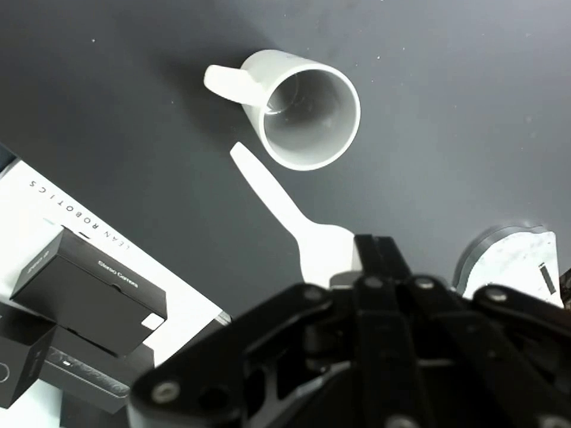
Q: Say the depth of the spot at [444, 393]. A rough figure will do.
A: Roughly 3 inches from the viewpoint.
Q: What's the camera depth reading for the spot at [171, 111]? A rough figure will do.
A: Estimated at 17 inches.
Q: which is deeper the spot at [5, 72] or the spot at [458, 106]
A: The spot at [458, 106] sits farther back.
Q: Of the spot at [559, 355] and the spot at [324, 179], which has the smaller depth?
A: The spot at [559, 355] is closest.
